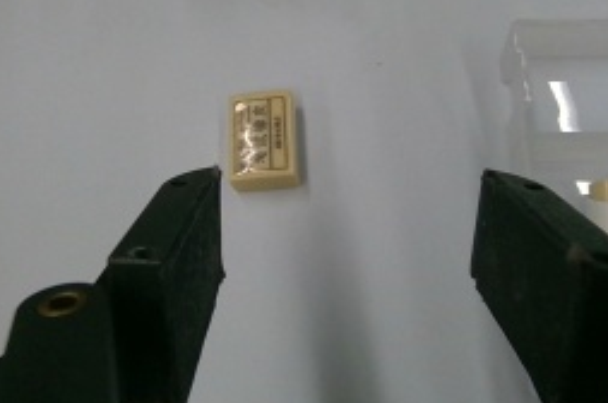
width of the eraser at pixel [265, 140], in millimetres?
I'd put it at 23 mm.
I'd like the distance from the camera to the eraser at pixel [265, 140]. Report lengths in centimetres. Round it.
The eraser at pixel [265, 140] sits about 18 cm away.
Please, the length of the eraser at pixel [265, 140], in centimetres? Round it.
3 cm.
